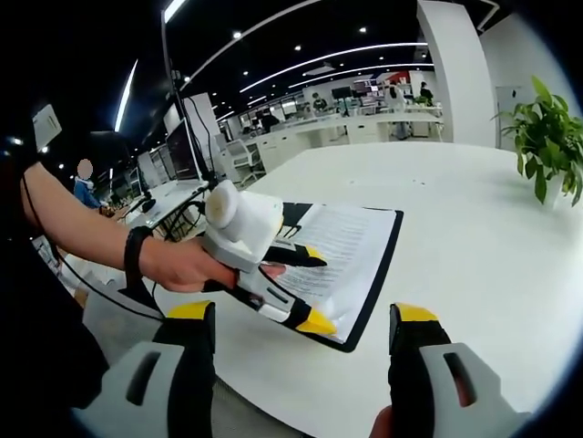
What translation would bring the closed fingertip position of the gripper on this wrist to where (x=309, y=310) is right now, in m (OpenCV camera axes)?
(0.008, 0.037, 0.078)

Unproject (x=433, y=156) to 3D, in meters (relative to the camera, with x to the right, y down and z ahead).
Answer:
(0.558, -0.278, 0.627)

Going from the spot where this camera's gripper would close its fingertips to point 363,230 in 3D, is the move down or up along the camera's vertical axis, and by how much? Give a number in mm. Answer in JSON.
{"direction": "up", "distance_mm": 48}

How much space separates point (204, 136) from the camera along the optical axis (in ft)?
12.618

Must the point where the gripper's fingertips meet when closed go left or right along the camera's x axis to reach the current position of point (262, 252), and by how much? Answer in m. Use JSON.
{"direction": "left", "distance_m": 0.038}

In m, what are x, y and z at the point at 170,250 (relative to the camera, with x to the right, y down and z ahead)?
(-0.142, 0.030, 0.179)

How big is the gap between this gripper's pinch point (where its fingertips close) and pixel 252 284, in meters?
0.082

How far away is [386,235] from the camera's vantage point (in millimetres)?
337

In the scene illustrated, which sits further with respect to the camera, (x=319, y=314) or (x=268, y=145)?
(x=268, y=145)

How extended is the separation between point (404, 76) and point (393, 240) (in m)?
7.492

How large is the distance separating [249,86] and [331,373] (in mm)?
6202

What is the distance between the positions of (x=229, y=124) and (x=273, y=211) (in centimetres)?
587.9

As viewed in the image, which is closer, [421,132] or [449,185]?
[449,185]

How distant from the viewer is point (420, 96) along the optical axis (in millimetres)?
3629

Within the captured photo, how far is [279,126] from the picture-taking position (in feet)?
13.783

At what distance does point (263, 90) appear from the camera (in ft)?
15.641

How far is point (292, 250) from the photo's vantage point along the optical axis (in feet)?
0.908

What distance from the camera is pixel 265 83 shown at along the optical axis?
4.617 m

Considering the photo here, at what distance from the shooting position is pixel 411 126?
366.9 centimetres

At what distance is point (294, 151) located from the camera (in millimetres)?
2694

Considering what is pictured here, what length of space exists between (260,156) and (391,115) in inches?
85.94

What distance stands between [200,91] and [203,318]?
5.664m

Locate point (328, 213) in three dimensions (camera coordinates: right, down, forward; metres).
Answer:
(0.069, -0.022, 0.450)

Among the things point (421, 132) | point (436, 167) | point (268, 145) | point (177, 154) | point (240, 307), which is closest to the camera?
point (240, 307)

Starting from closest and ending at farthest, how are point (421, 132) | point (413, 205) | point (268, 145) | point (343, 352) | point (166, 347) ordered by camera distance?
point (166, 347) < point (343, 352) < point (413, 205) < point (268, 145) < point (421, 132)

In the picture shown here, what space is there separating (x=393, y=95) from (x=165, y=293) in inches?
191.21

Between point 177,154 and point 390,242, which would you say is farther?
point 177,154
